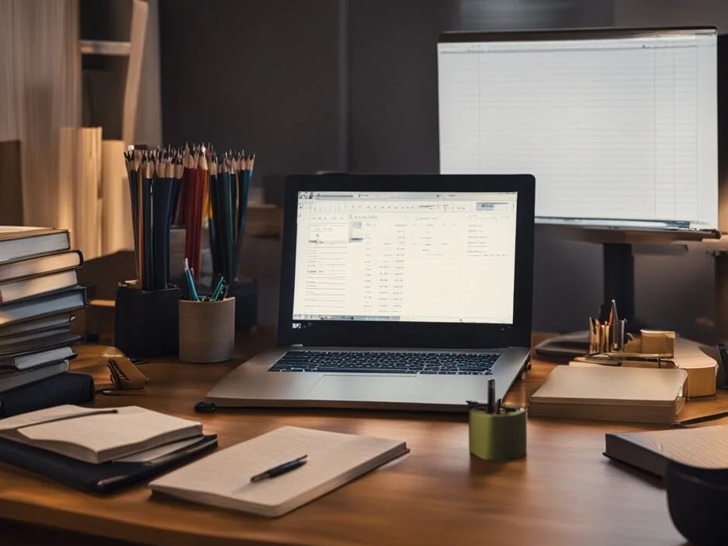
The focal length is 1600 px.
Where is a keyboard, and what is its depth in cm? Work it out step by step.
Position in the image: (387, 362)
Opposite edges: (276, 362), (494, 362)
Apparent size = 494 - 276 = 218 px
Actual size: about 25.3 cm
Depth = focal length * actual size / apparent size = 1600 * 25.3 / 218 = 185.7 cm
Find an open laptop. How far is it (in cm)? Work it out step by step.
Position in the image: (396, 296)
Opposite edges: (207, 395), (533, 224)
Apparent size = sqrt((533 - 207)^2 + (395 - 224)^2) = 368 px
Actual size: about 44.0 cm
Depth = focal length * actual size / apparent size = 1600 * 44.0 / 368 = 191.3 cm
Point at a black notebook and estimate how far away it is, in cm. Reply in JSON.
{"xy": [89, 470], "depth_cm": 147.4}
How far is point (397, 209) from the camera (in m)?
1.943
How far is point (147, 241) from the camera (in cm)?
196.9
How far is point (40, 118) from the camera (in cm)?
230.1
